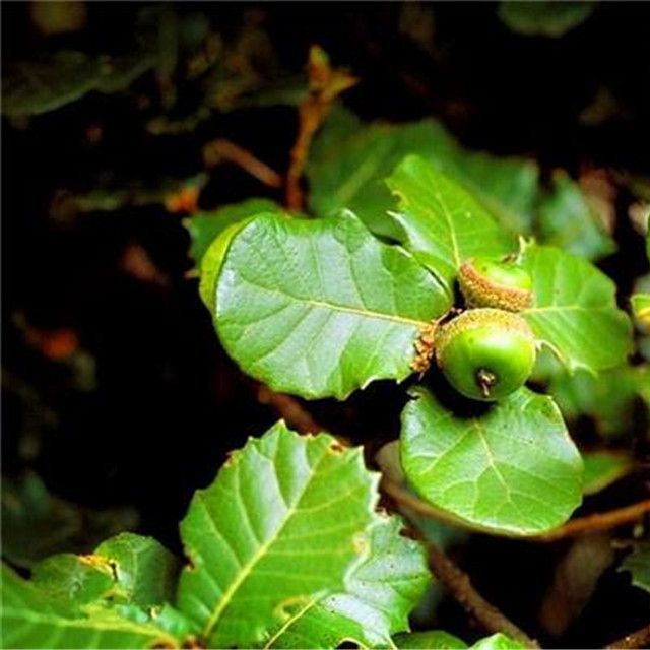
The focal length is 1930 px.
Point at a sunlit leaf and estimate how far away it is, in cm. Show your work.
Position in the image: (322, 304)
Edges: (204, 279), (442, 314)
Apparent size = √((442 − 204)² + (314 − 279)²) = 241 px
Actual size ≈ 4.2 cm
Depth = focal length × actual size / apparent size = 1930 × 4.2 / 241 = 33.6 cm
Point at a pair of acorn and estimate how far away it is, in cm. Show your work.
Position in the image: (489, 331)
Edges: (478, 399), (500, 259)
Apparent size = √((500 − 478)² + (399 − 259)²) = 142 px
Actual size ≈ 2.5 cm
Depth = focal length × actual size / apparent size = 1930 × 2.5 / 142 = 34.0 cm
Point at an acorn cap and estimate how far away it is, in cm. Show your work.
Position in the image: (495, 285)
Edges: (457, 276), (533, 295)
Apparent size = √((533 − 457)² + (295 − 276)²) = 78 px
Actual size ≈ 1.4 cm
Depth = focal length × actual size / apparent size = 1930 × 1.4 / 78 = 34.6 cm
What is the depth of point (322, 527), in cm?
29.2
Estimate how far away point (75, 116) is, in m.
0.48
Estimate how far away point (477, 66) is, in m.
0.50
